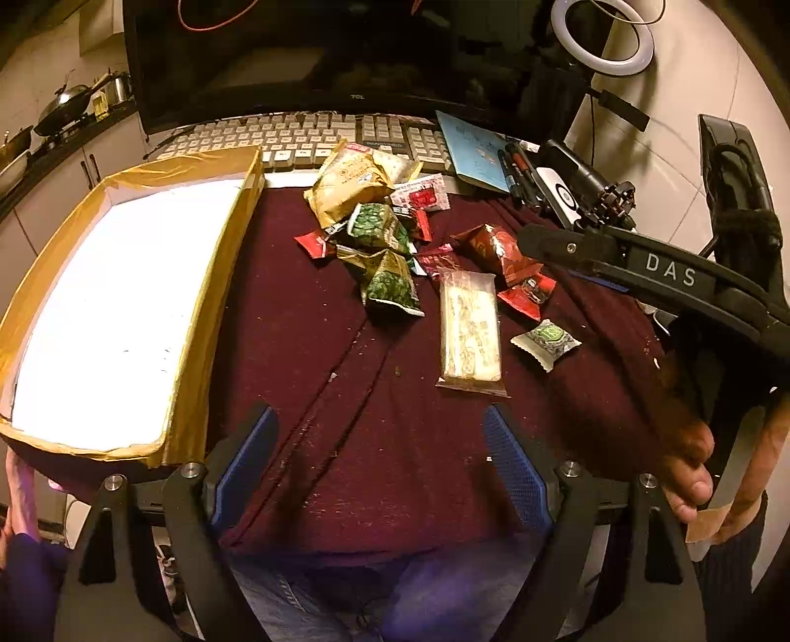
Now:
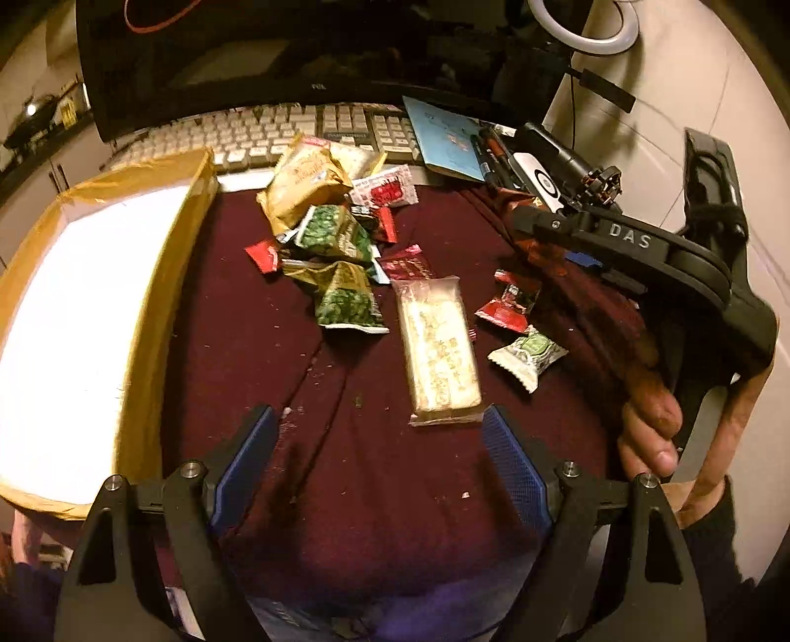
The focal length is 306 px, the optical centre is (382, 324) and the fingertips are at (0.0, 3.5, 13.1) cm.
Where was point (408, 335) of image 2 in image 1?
[446, 312]
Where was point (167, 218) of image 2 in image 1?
[222, 205]
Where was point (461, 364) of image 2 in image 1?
[488, 344]
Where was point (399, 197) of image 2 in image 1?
[433, 202]
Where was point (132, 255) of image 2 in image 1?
[182, 237]
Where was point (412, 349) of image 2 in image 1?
[448, 325]
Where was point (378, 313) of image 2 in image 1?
[417, 298]
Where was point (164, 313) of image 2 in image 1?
[221, 288]
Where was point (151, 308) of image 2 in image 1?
[212, 285]
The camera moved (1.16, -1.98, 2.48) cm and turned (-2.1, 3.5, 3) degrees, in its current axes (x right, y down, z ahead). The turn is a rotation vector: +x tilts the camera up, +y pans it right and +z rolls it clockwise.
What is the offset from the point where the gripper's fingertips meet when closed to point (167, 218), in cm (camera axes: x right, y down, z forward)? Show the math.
Match in image 1: (222, 205)
Lens distortion: too large to triangulate
Estimated depth ≈ 21.9 cm
Right of the camera ≈ -19.9 cm
Down from the camera ≈ -9.8 cm
Offset = (right, down, depth) - fingertips = (-19.9, -9.8, 21.9) - (0.0, 3.5, 13.1) = (-19.9, -13.3, 8.8) cm
Would closing now pinch that exact spot? no
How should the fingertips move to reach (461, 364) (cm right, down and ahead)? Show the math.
Match in image 1: (488, 344)
Lens distortion: small
Corrected for the turn = (488, 344) rotated by (2.1, -3.5, -3) degrees = (468, 328)
Parallax in y = 328 - 364 = -36 px
Pixels from centre = 328 - 324 = 4 px
Depth = (focal length * move down - pixels from centre * move ahead) / parallax = (306 * (-1.98) - 4 * 2.48) / (-36) = (-605.88 - 9.92) / (-36) = -615.8 / (-36) = 17.1 cm
Right of the camera ≈ 4.6 cm
Down from the camera ≈ 2.3 cm
Offset = (right, down, depth) - fingertips = (4.6, 2.3, 17.1) - (0.0, 3.5, 13.1) = (4.6, -1.2, 4.0) cm
Would closing now pinch that exact spot? no
